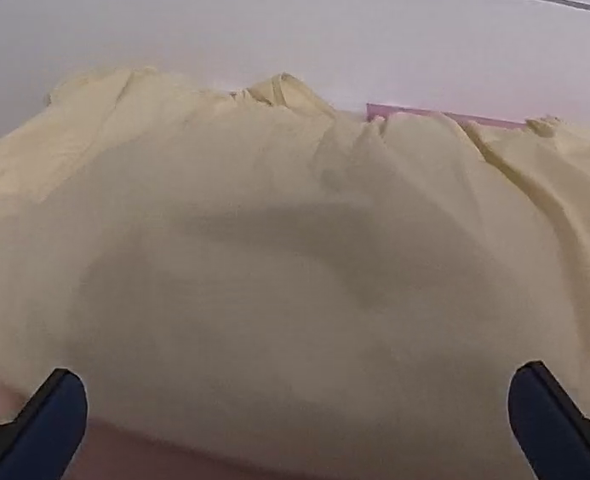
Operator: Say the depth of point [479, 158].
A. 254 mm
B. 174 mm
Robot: A
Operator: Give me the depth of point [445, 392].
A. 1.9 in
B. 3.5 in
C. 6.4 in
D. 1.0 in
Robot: C
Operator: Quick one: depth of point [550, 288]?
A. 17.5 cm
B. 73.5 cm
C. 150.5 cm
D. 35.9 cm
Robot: A
